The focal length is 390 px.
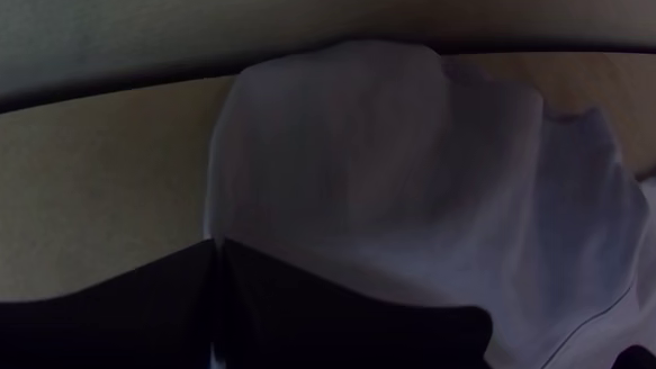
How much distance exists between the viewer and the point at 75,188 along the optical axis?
12.1 centimetres

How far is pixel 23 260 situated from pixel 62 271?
0.058ft

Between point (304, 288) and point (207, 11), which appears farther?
point (207, 11)

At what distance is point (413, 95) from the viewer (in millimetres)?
160

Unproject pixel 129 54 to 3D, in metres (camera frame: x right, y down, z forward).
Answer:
(-0.078, -0.053, 0.136)

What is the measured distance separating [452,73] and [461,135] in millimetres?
34

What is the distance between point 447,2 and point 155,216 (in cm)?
15.1

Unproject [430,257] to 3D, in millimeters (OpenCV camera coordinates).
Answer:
(39, 27, 141)

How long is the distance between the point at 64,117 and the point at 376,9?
0.14 metres

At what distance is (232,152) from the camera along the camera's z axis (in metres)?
0.13

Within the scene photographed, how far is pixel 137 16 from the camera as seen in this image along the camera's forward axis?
0.388 ft

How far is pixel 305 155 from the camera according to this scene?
0.14 m

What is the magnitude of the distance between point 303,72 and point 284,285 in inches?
4.10

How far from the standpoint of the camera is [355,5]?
0.479 ft

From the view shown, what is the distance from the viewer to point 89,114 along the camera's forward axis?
0.425ft

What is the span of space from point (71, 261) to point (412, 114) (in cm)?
14.3

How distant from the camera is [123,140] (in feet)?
0.43

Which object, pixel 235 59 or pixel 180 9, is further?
pixel 235 59

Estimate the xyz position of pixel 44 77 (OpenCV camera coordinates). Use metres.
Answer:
(-0.119, -0.045, 0.129)

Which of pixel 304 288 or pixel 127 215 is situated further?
pixel 127 215

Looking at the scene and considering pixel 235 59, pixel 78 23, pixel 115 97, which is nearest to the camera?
pixel 78 23

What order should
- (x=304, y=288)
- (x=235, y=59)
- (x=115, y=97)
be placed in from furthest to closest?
(x=235, y=59) > (x=115, y=97) > (x=304, y=288)

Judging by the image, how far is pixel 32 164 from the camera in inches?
4.66
